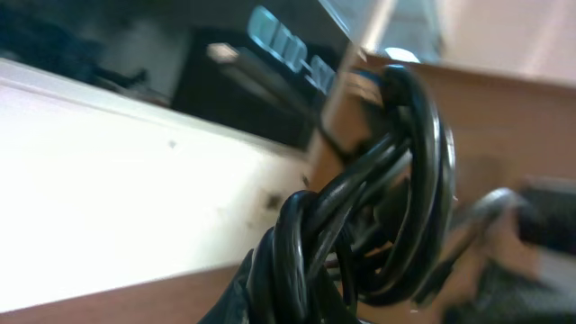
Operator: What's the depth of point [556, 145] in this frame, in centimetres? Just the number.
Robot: 67.7
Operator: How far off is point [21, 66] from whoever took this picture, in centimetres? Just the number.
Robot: 41.2
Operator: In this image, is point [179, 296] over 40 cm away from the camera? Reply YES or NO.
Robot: YES
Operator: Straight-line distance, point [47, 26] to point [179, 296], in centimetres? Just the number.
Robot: 57.4
